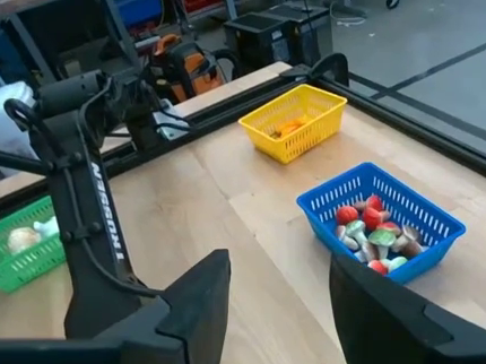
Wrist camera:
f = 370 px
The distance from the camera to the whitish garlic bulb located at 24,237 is 53.6 centimeters.
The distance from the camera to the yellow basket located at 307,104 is 67.4 centimeters.
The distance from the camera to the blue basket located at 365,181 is 47.5 centimeters.
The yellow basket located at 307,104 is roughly 16.2 centimeters across.
